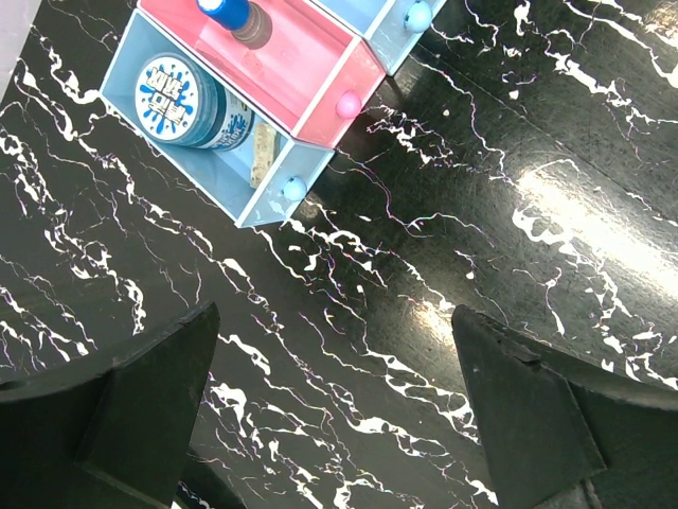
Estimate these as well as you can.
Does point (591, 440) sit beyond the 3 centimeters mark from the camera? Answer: Yes
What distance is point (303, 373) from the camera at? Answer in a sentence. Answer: Point (303, 373) sits 37.7 centimeters from the camera.
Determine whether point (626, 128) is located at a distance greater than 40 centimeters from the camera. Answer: No
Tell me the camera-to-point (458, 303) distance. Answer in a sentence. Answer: Relative to the camera, point (458, 303) sits at a depth of 32.7 centimeters.
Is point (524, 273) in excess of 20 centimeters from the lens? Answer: Yes
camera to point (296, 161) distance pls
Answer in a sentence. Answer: The camera is separated from point (296, 161) by 29.7 centimeters.
